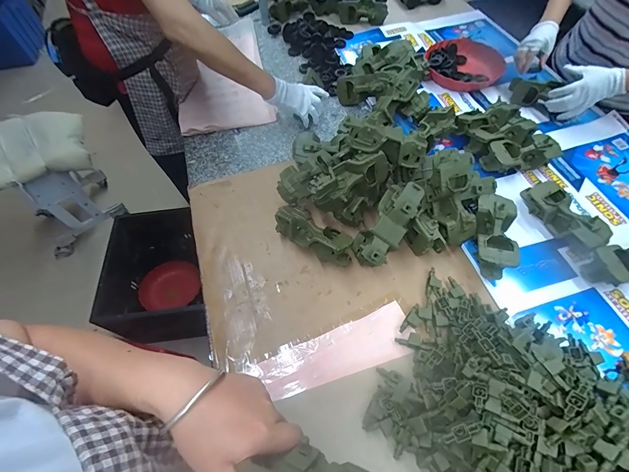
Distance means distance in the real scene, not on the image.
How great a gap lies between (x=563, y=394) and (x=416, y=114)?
0.653 m

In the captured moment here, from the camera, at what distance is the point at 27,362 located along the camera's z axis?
214 mm

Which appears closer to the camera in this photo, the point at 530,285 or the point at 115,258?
the point at 530,285

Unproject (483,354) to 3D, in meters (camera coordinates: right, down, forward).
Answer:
(0.282, 0.198, 0.523)

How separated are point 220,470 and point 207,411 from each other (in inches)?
1.52

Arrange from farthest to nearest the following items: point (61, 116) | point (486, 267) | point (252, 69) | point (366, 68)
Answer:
point (61, 116), point (366, 68), point (252, 69), point (486, 267)

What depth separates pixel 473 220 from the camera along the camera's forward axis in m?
0.636

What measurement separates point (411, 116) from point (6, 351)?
2.813 ft

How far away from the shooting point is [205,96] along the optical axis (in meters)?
0.949

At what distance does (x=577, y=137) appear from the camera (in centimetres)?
82.4

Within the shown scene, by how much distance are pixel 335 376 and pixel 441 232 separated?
361 mm

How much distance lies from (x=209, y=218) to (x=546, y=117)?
94.2 cm

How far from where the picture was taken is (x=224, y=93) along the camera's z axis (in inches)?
38.49

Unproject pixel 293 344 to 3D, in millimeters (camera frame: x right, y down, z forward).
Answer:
(-39, 206, 595)

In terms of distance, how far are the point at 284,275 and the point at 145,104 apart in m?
0.618

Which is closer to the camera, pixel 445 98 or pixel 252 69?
pixel 252 69

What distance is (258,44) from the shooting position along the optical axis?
1097 mm

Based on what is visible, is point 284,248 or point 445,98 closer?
point 284,248

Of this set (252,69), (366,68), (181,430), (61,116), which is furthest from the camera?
(61,116)

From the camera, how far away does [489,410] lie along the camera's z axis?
1.535 ft

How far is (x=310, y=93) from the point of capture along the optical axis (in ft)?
2.682

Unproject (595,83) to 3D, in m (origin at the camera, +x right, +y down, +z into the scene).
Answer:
(0.680, -0.369, 0.758)

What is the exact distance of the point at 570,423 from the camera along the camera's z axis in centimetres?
45.0
